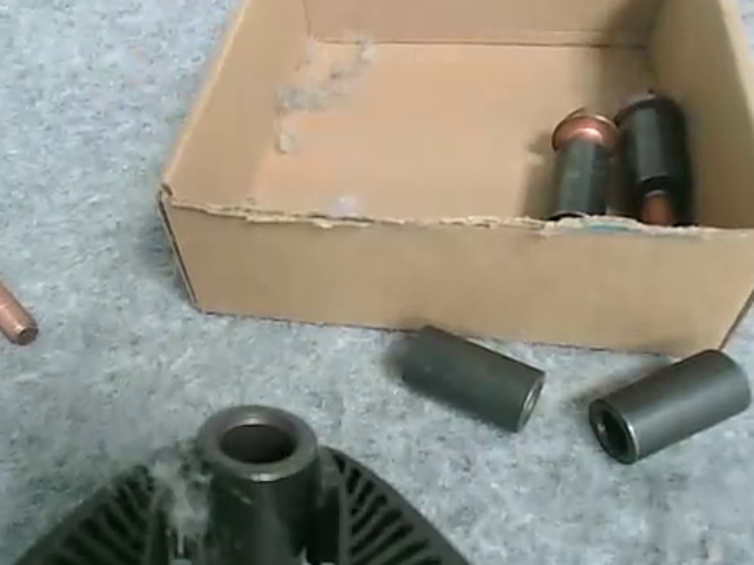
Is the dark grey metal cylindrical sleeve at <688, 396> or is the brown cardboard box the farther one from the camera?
The brown cardboard box
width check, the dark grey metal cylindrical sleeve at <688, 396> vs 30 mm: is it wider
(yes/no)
No
